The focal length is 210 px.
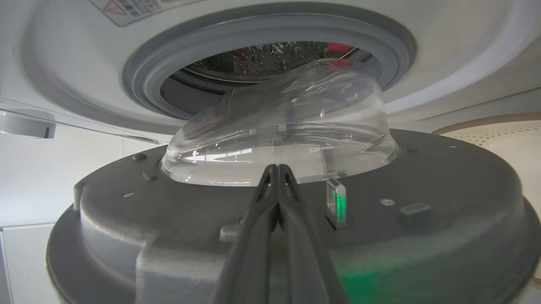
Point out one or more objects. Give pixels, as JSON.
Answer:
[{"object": "part-open door", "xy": [443, 169]}]

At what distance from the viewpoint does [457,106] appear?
290 millimetres

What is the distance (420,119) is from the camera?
1.188 feet

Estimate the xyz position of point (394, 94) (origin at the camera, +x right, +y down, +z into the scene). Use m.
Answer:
(0.180, -0.106, 0.294)

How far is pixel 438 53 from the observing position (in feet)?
0.62

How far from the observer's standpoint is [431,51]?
0.618 ft

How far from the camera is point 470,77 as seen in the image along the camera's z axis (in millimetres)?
219

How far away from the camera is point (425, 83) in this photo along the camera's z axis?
0.26 m

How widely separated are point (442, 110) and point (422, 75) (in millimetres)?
120

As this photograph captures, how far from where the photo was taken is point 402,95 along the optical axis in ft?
0.96

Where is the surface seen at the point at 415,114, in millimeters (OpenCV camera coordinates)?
(241, -89, 335)

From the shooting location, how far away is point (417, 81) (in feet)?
0.82
